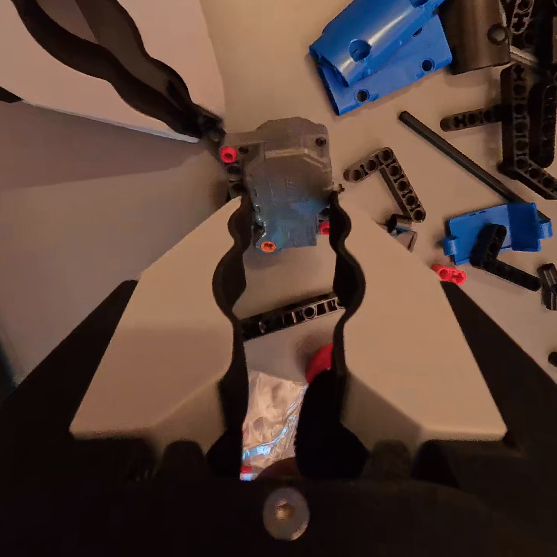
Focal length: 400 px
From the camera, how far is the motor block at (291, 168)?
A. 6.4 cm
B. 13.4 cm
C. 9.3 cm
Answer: B
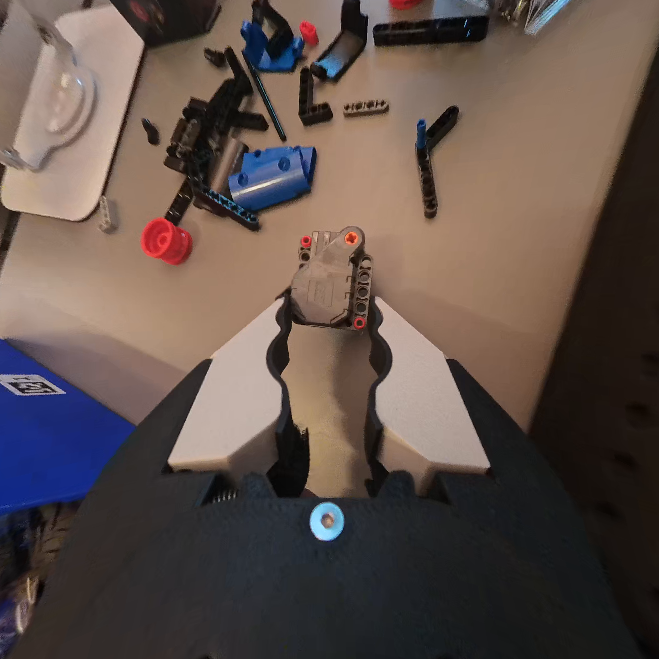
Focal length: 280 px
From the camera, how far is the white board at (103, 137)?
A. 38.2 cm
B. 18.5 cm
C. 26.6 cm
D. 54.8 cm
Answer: C
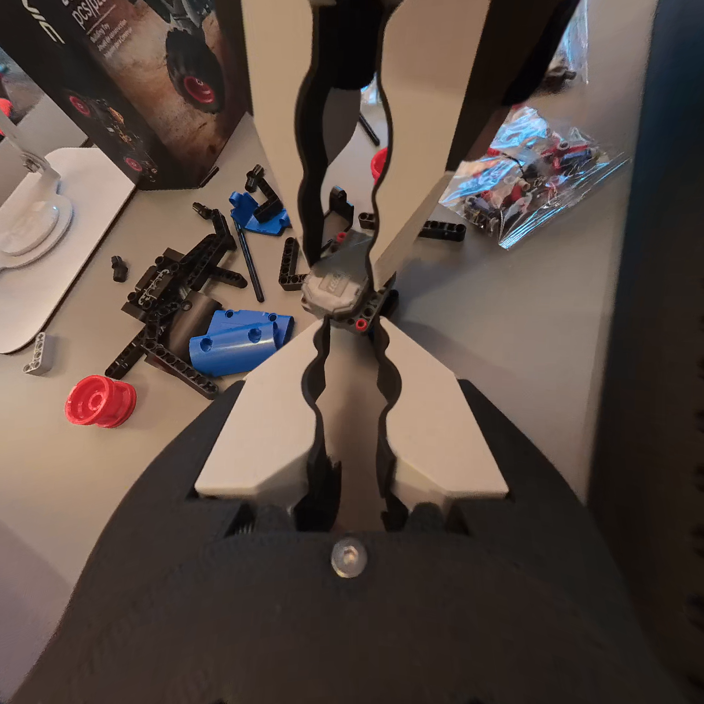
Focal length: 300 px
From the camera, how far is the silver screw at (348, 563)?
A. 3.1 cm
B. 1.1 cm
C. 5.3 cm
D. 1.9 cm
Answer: C
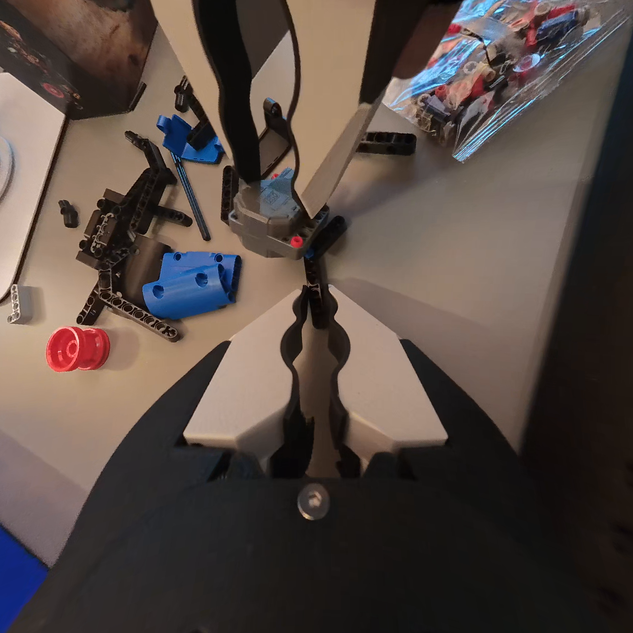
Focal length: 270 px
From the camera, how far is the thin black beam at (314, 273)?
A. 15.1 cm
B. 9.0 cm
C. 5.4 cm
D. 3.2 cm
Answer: A
